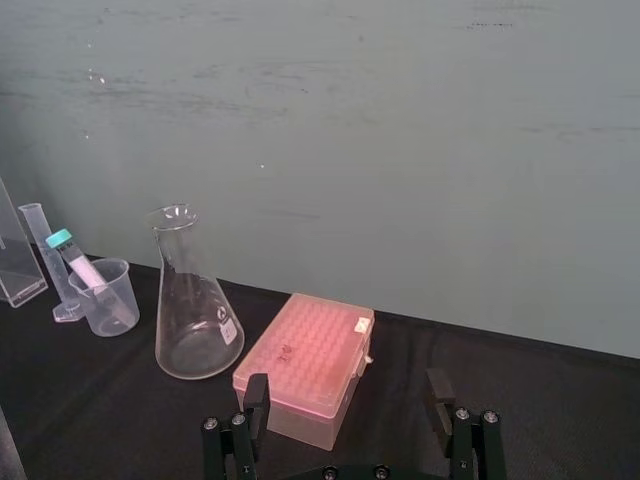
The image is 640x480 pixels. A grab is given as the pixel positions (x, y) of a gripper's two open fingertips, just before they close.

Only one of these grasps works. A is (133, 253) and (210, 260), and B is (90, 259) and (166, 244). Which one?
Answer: A

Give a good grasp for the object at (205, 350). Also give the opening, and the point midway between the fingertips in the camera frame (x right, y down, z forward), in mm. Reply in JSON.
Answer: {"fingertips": [[143, 265], [217, 249]], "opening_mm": 59, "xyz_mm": [-117, 9, 323]}

